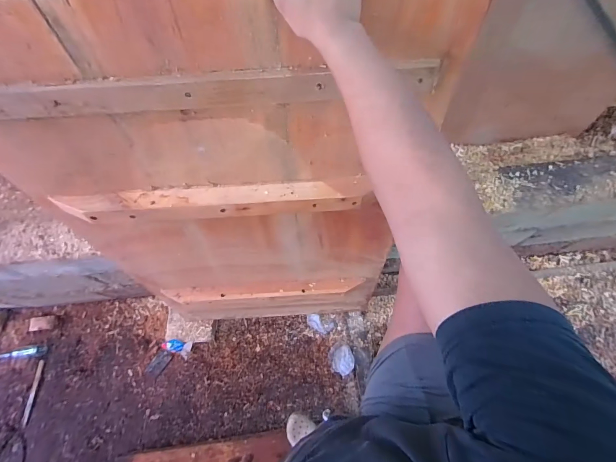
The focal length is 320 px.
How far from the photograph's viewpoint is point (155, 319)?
4.970ft

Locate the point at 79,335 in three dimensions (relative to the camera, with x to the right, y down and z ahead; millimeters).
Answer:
(-1083, 496, 1507)

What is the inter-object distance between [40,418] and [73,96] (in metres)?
1.607

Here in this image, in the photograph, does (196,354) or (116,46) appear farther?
(196,354)

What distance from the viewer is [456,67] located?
1.491 ft

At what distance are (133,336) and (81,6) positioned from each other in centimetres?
147.5

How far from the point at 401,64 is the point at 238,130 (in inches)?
10.58

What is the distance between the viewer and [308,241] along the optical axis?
0.863 meters

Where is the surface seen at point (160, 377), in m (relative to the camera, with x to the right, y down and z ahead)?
(-0.663, 0.657, 1.428)

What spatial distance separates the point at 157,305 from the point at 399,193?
1531 mm

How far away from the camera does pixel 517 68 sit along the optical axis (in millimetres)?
748

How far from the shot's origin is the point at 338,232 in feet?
2.729

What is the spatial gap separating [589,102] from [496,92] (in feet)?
1.082

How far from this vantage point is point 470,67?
0.768 metres

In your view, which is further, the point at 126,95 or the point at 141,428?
the point at 141,428

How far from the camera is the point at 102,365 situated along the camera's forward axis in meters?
1.471

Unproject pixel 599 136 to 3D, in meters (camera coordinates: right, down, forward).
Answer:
(0.958, -0.310, 1.047)

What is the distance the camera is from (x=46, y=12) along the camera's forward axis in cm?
36.8

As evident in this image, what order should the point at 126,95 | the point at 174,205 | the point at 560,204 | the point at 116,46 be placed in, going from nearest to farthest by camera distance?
the point at 116,46 < the point at 126,95 < the point at 174,205 < the point at 560,204

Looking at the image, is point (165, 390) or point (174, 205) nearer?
point (174, 205)

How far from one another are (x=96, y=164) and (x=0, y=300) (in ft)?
4.208

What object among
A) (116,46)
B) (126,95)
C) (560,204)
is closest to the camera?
(116,46)

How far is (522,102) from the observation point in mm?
869
